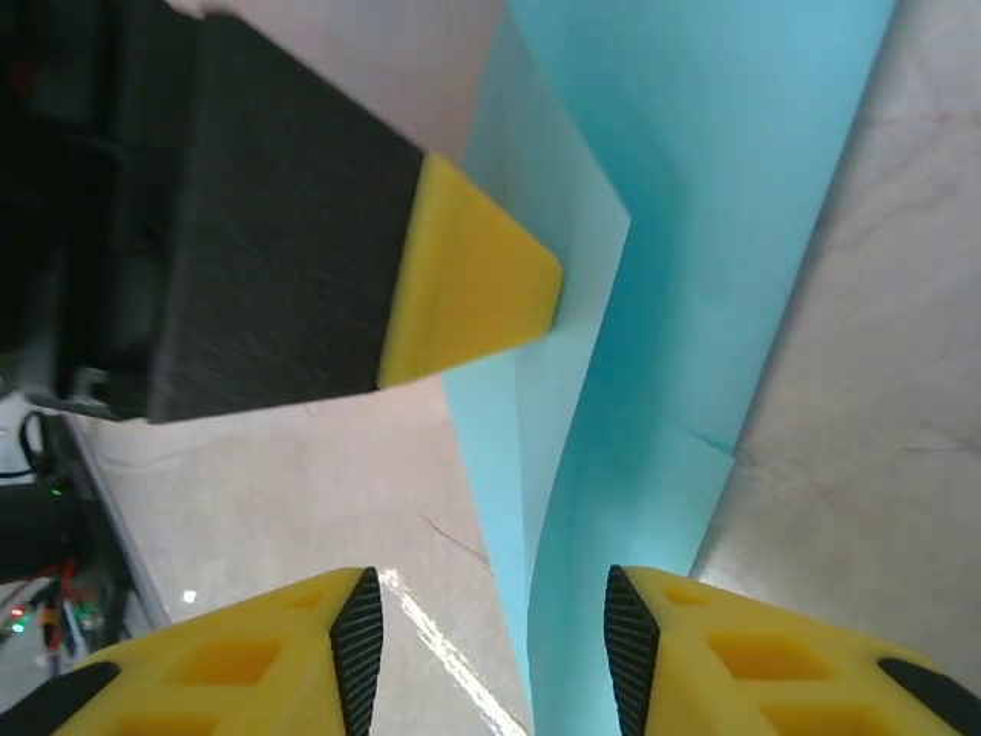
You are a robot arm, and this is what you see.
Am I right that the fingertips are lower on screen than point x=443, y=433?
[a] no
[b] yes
b
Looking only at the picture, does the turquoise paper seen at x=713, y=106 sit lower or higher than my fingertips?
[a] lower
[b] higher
b
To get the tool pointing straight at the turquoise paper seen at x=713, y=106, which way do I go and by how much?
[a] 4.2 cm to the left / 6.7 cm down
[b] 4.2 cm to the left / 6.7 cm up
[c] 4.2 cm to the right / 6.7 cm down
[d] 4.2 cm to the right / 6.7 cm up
d
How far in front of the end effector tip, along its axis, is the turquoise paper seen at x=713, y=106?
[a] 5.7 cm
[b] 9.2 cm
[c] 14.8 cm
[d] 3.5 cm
a
